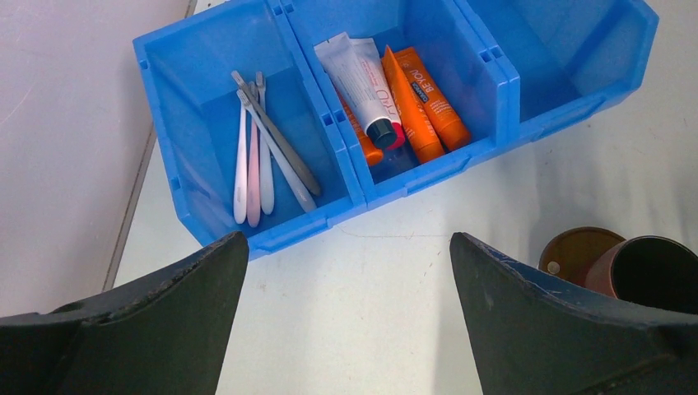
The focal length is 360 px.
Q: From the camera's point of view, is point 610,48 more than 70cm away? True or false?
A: False
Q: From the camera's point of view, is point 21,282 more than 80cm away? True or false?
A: False
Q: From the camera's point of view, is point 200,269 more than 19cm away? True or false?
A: False
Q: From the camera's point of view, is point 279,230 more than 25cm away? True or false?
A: True
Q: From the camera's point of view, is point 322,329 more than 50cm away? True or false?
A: False
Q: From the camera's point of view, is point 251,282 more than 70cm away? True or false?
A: False
